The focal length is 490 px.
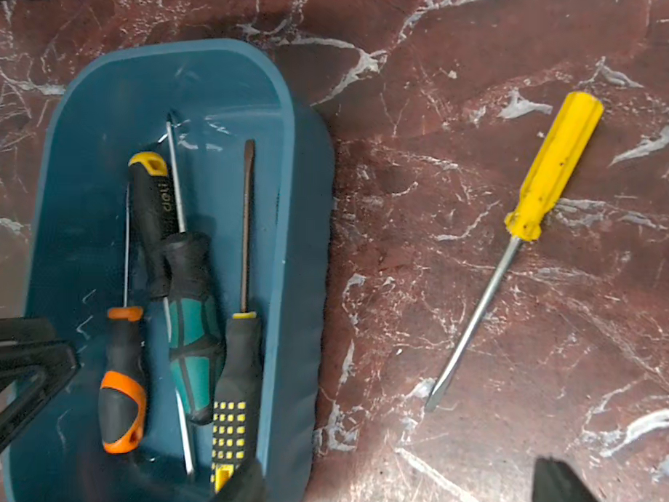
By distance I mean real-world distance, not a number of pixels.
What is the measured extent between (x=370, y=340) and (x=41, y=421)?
0.619ft

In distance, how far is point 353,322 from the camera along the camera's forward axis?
0.272m

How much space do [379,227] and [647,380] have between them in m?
0.144

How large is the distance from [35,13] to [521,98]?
1.311 ft

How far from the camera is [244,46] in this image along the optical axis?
0.232 metres

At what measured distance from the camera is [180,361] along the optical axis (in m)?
0.288

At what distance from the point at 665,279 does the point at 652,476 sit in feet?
0.259

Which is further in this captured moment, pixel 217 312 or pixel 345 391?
pixel 217 312

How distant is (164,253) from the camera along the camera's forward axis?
0.997 ft

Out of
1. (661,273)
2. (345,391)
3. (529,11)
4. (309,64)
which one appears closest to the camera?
(661,273)

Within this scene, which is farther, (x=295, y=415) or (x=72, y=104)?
(x=72, y=104)

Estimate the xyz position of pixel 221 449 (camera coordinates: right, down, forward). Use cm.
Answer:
(-5.6, 9.4, 27.2)

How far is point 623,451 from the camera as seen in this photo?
20.8 centimetres

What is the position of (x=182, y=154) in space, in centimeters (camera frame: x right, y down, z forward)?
(-9.6, -6.0, 32.8)

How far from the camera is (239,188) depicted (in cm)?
30.8

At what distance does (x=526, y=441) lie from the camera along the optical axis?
22.7 centimetres

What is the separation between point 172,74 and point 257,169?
67mm

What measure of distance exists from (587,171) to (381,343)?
13.2 centimetres

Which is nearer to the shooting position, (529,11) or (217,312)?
(529,11)

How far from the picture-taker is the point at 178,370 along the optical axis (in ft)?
0.952

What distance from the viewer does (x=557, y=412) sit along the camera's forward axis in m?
0.222

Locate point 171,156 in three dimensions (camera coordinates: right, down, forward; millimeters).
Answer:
(-103, -58, 329)

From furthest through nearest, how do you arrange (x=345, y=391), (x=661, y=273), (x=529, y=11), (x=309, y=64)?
(x=309, y=64)
(x=345, y=391)
(x=529, y=11)
(x=661, y=273)
